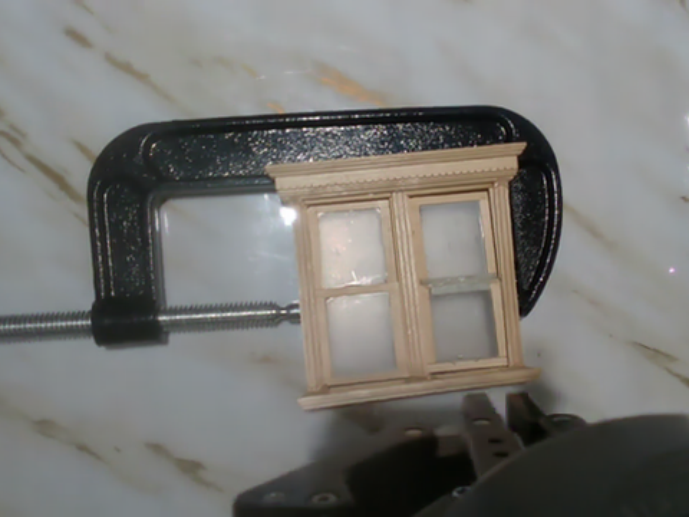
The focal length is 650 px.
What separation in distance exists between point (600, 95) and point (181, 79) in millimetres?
278

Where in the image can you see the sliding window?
[408,293]

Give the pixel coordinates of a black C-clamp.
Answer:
(135, 187)

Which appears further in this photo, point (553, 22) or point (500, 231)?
point (553, 22)

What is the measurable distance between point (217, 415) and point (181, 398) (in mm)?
25

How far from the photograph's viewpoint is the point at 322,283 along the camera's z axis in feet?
1.328

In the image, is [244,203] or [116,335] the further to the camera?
[244,203]

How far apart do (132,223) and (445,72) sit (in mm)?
223

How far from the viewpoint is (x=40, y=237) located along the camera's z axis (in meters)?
0.420

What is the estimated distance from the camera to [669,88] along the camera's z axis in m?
0.435

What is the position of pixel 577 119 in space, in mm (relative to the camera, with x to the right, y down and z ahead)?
(158, -94, 432)

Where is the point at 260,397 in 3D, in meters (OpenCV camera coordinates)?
(-0.054, 0.089, 0.420)

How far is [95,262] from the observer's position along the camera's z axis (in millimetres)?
407

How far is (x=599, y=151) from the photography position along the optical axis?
0.432 m

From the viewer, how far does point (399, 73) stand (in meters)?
0.430

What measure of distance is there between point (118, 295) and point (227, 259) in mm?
68

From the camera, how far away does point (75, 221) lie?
16.59 inches

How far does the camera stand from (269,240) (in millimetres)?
423

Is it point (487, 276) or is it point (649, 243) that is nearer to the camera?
point (487, 276)
